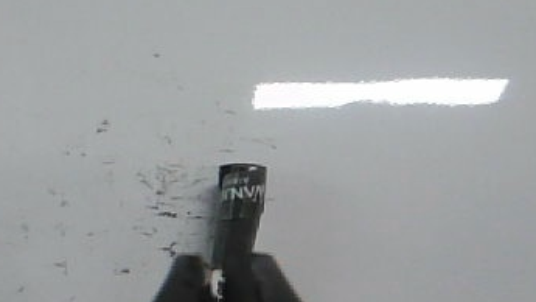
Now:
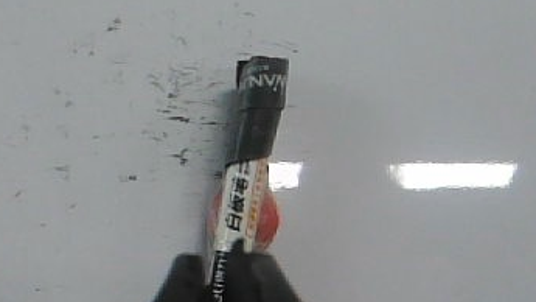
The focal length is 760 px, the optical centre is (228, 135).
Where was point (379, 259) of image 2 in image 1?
out of view
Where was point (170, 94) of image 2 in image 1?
[157, 191]
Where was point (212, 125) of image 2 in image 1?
[197, 219]
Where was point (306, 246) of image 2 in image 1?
out of view
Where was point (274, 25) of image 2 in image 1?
[254, 123]
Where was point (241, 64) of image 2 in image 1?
[223, 170]
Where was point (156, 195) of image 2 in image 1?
[148, 286]
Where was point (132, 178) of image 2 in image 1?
[126, 271]
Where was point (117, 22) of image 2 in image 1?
[105, 124]
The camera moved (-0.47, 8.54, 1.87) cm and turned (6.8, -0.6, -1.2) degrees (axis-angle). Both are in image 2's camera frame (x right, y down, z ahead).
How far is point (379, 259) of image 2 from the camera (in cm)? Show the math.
Match in image 1: out of view, so can't triangulate
Estimated depth ≈ 33.1 cm
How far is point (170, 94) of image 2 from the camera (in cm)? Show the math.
Match in image 1: (157, 191)
Lens distortion: small
Corrected for the turn = (157, 191) rotated by (-6.8, 0.6, 1.2) degrees = (162, 281)
Shift in y = 281 - 94 = 187 px
Pixels from centre = 281 - 135 = 146 px
Depth = (focal length * move down - pixels from centre * move ahead) / shift = (760 * 8.54 - 146 * 1.87) / 187 = (6490.4 - 273.02) / 187 = 6217.38 / 187 = 33.2 cm
